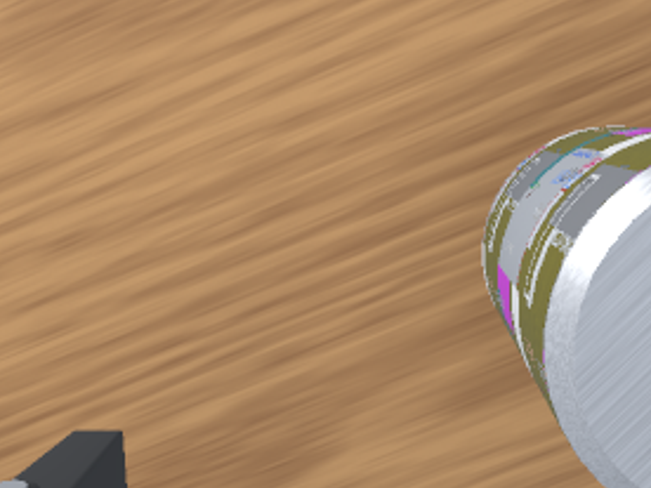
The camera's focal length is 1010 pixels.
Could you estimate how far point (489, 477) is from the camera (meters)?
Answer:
That's 0.284 m.
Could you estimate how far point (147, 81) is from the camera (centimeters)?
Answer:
It's roughly 27.7 cm from the lens.
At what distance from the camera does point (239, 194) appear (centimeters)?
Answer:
Roughly 27.9 cm.
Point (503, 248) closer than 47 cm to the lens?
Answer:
yes
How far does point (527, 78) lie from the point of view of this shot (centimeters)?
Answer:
27.0 cm or so.
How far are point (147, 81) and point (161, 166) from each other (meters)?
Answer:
Somewhere around 0.023 m.
